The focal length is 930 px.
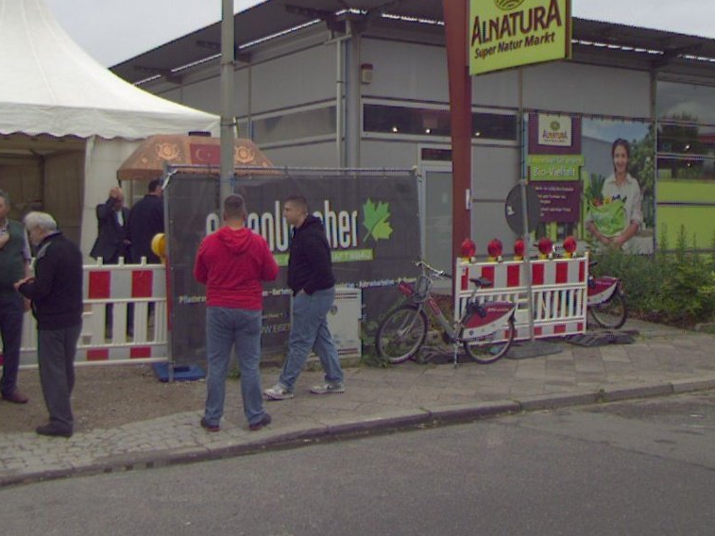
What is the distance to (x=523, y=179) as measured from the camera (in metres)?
18.2

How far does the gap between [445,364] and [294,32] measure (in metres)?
9.45

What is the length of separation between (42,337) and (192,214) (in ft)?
7.60

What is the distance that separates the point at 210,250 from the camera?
23.1ft

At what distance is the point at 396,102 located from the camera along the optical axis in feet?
54.0

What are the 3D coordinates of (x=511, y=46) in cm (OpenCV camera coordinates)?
(220, -304, 1326)

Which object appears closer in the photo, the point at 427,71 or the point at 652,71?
the point at 427,71

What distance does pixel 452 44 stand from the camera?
47.3 ft

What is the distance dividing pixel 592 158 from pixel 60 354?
14.2 metres

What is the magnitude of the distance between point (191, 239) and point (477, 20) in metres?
6.90

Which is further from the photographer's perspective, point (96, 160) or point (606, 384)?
point (96, 160)

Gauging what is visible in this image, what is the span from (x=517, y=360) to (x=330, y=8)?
7818 mm

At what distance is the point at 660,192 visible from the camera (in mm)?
20469

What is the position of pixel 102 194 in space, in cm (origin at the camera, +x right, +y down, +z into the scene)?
(-282, -78, 1011)

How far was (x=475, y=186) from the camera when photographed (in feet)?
57.8

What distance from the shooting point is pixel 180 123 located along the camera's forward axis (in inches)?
497

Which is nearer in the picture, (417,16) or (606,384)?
(606,384)

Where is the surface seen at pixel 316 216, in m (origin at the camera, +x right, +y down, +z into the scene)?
(-0.37, -0.44, 8.23)

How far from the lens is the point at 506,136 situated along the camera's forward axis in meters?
17.9

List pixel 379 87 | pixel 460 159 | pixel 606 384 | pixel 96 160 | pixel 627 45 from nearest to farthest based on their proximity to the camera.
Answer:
pixel 606 384 → pixel 96 160 → pixel 460 159 → pixel 379 87 → pixel 627 45

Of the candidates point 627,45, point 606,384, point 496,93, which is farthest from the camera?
point 627,45

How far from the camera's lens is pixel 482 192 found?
1773cm

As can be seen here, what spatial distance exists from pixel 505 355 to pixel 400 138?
22.6 feet
